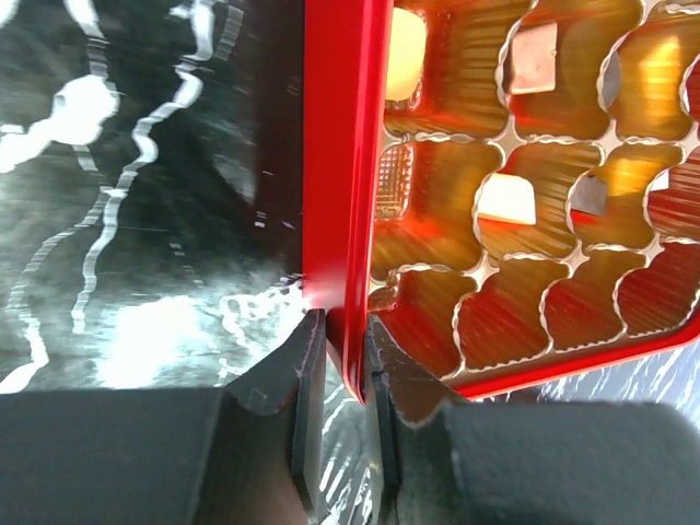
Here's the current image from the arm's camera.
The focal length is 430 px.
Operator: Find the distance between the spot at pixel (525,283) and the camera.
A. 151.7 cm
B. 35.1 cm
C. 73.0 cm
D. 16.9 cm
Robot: D
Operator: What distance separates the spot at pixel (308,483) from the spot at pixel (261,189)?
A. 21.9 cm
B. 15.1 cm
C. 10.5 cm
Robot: C
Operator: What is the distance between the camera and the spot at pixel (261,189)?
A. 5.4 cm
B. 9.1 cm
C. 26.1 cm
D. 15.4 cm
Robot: D
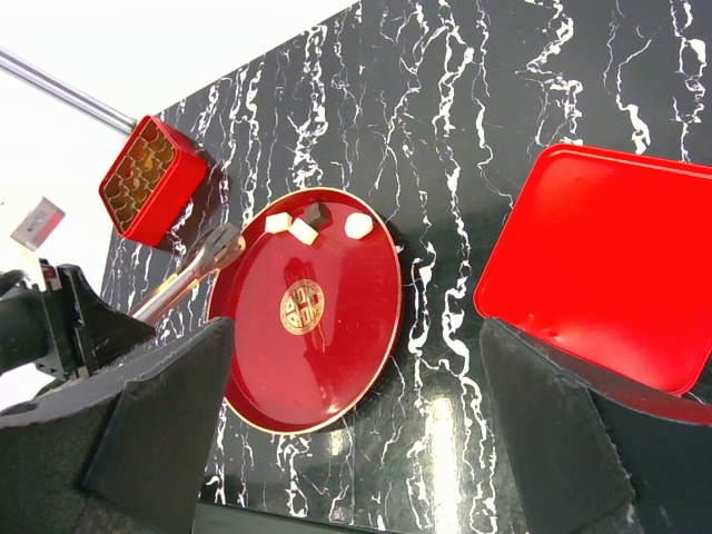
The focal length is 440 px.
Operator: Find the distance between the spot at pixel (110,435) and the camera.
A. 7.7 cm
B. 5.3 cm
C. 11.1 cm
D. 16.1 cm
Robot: A
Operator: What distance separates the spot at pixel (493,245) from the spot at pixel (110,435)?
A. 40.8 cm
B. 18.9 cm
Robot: A
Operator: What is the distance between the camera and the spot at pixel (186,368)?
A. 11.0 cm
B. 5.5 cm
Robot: A
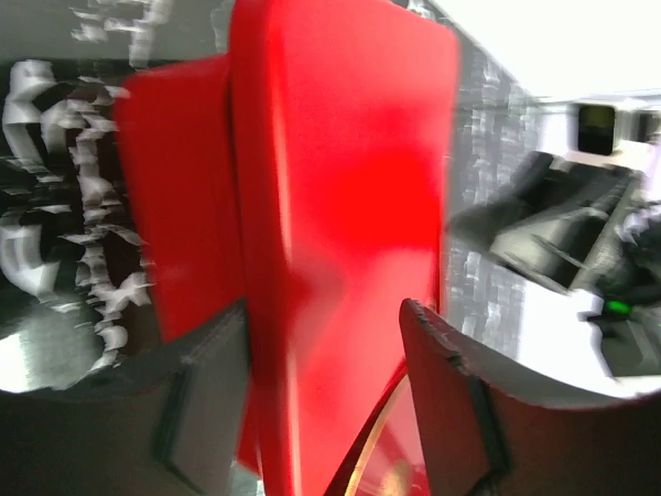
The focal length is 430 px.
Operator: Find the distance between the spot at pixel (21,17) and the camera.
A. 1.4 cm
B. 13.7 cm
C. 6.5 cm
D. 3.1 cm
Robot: B
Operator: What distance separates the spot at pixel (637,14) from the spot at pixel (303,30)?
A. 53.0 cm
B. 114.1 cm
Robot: A
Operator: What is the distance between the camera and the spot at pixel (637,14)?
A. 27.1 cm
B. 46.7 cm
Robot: B
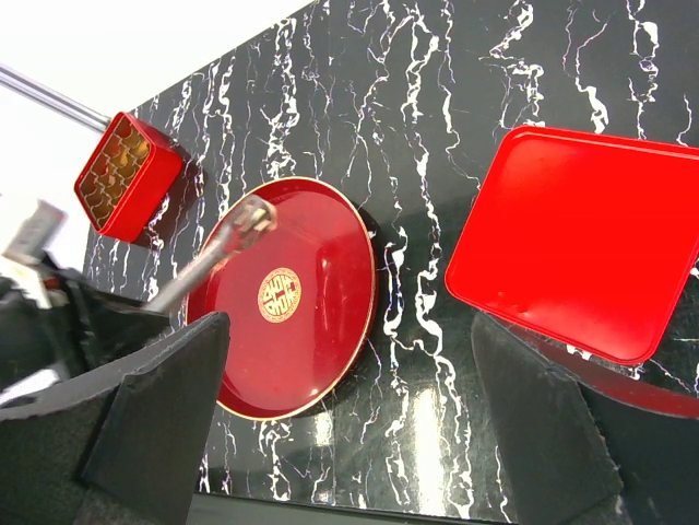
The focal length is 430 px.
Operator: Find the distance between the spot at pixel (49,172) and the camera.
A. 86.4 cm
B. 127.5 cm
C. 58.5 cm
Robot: A
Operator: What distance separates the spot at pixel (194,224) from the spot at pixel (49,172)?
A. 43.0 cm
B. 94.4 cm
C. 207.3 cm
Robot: A
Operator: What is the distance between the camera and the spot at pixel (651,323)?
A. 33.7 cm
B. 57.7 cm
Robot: A
